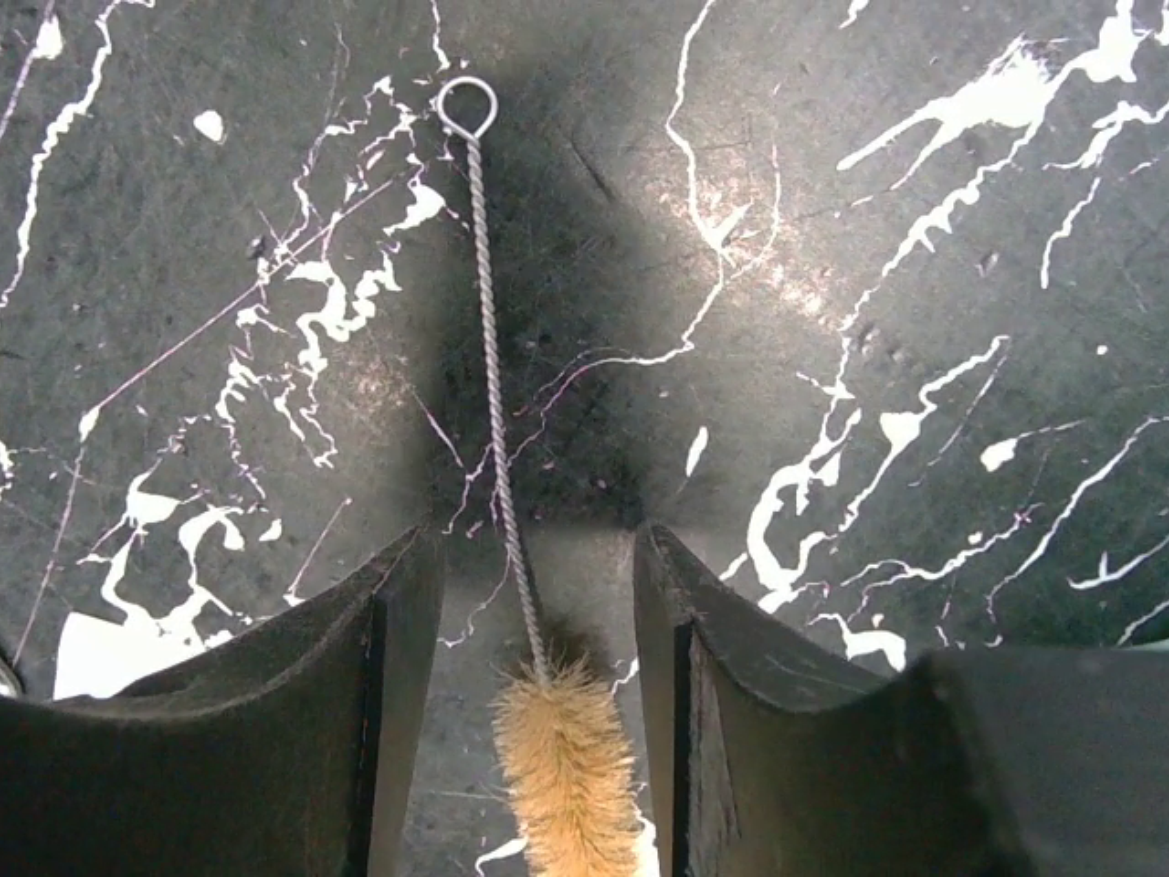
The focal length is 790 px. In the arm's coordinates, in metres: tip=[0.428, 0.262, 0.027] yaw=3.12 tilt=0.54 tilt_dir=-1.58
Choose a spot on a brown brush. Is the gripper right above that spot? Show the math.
Brown brush: at (565, 753)
Going straight down, the gripper lands at: (535, 520)
Gap right in the image ≈ 0.005 m
Gap up in the image ≈ -0.044 m
Image right, in the arm's axes = (cos(yaw), sin(yaw)) = (cos(3.12), sin(3.12)) = (-1.000, 0.022)
Image up, in the arm's axes = (-sin(yaw), cos(yaw)) = (-0.022, -1.000)
Move = gap right × image right + gap up × image up = 0.005 × (-1.000, 0.022) + (-0.044) × (-0.022, -1.000) = (-0.004, 0.044) m
Target = tip + move = (0.428, 0.262) + (-0.004, 0.044) = (0.424, 0.306) m
Length of the move = √((-0.004)² + 0.044²) = 0.044 m
Lined up (within 0.02 m)? 0.044 ≥ 0.02, so no
